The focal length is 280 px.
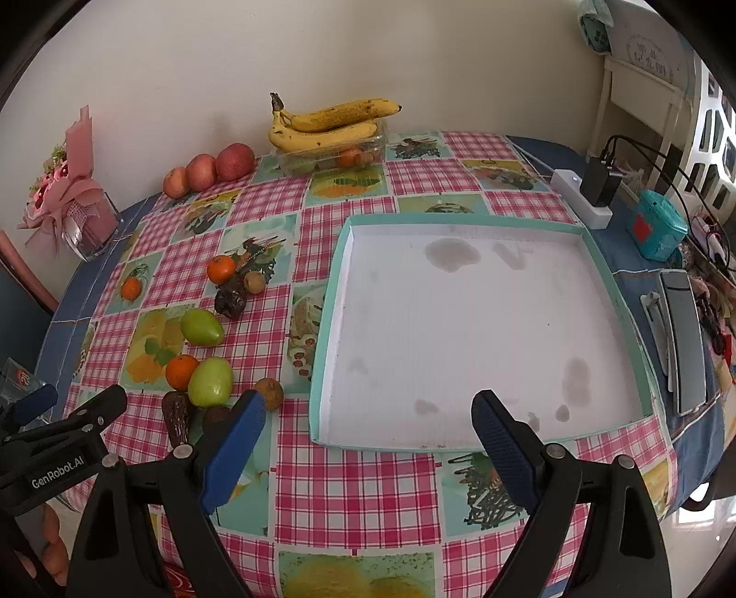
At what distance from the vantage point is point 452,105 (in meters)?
0.43

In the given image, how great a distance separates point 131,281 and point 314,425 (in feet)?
1.22

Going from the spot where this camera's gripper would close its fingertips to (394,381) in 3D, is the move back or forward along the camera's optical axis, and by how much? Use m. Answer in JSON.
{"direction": "forward", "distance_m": 0.095}

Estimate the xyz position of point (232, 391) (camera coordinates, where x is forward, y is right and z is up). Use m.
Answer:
(0.237, -0.126, -0.071)

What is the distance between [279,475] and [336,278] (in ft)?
0.60

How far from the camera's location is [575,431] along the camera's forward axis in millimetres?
176

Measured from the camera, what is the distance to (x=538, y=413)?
19.1 cm

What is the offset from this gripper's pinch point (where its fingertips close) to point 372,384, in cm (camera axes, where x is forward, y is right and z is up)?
(9.6, 0.4, -1.9)

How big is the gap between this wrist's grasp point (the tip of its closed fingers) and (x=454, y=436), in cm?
10.8

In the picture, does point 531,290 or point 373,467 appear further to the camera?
point 531,290

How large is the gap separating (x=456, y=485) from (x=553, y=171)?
0.49 metres

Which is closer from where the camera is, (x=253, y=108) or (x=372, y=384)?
(x=372, y=384)

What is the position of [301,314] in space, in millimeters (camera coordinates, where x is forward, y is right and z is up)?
(275, -65, 1)

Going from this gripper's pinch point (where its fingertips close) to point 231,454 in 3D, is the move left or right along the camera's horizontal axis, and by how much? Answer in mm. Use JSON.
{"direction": "left", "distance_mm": 44}

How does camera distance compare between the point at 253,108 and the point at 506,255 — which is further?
the point at 253,108

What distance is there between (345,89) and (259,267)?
15.56 inches

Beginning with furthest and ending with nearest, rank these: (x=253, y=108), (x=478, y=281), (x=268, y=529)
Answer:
1. (x=253, y=108)
2. (x=478, y=281)
3. (x=268, y=529)

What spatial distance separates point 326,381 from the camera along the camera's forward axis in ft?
0.75

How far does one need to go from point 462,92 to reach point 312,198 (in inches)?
15.22

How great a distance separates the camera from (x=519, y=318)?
0.24m

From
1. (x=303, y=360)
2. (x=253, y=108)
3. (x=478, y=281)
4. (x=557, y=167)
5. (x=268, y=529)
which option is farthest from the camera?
(x=253, y=108)

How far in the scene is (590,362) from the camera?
0.666 feet

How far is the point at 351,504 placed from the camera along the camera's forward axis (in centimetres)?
17.6

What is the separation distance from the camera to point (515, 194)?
33.0cm

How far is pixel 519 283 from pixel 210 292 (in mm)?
355

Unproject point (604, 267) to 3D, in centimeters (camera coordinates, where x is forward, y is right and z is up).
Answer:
(22.8, 26.5, 5.5)

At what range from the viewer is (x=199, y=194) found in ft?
1.53
